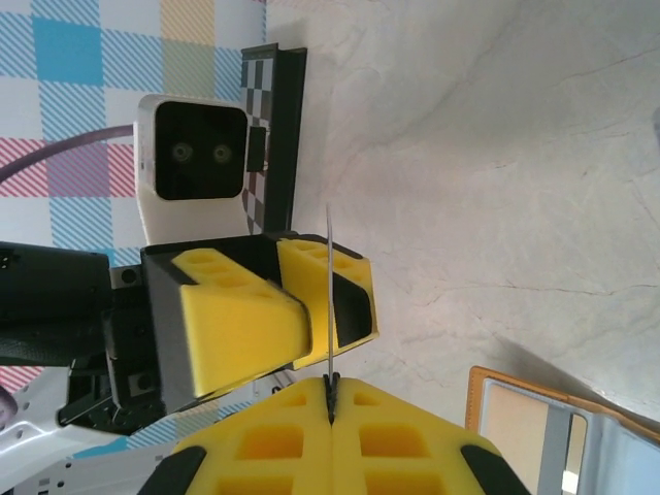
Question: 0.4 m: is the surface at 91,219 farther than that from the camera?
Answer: yes

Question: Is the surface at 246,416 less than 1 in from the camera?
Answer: no

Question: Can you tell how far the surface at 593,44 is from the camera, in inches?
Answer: 8.4

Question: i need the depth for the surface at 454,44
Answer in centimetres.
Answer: 30.1

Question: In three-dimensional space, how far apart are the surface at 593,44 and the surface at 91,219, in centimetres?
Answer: 69.6

